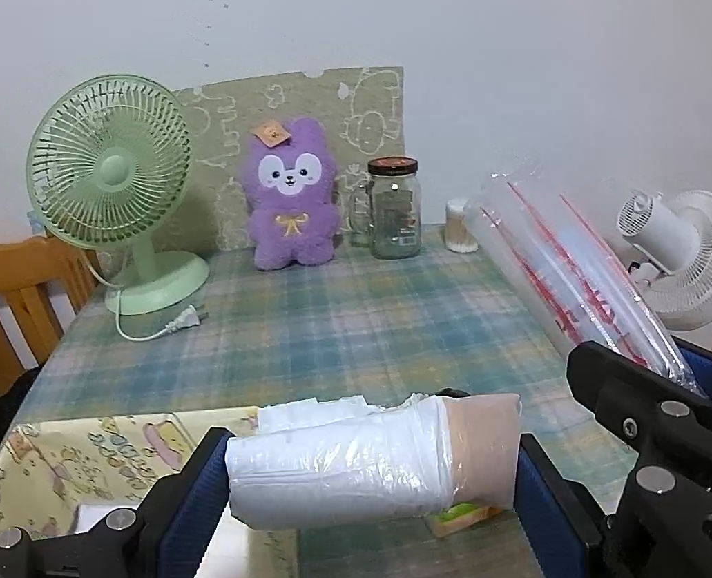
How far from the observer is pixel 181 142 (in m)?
0.47

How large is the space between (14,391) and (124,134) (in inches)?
27.01

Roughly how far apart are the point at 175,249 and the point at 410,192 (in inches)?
15.89

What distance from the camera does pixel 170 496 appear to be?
0.08 metres

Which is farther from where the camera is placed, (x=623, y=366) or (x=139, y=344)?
(x=139, y=344)

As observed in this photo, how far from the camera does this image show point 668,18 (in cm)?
57.8

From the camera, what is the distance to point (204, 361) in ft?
1.44

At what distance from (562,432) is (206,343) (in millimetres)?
384

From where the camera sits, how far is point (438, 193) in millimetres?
714

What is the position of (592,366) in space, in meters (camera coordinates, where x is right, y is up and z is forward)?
(0.065, -0.020, 0.102)

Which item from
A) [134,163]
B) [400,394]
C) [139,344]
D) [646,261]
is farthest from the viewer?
[646,261]

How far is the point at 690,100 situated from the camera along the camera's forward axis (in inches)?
26.37

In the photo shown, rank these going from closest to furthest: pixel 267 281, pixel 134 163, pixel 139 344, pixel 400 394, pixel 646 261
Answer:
pixel 400 394, pixel 134 163, pixel 139 344, pixel 267 281, pixel 646 261

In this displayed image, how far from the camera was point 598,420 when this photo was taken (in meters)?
0.09

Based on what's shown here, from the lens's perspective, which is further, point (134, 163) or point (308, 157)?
point (308, 157)

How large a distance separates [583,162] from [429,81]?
34.8 cm

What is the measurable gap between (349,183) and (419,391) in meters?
0.41

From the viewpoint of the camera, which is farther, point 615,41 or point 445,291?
point 615,41

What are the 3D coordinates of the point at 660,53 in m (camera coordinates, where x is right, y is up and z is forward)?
(0.626, 0.512, 0.617)

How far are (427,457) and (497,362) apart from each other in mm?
334

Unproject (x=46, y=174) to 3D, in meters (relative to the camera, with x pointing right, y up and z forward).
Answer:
(-0.352, 0.138, 0.378)

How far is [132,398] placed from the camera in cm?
38.8

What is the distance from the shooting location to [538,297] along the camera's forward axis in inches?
5.13
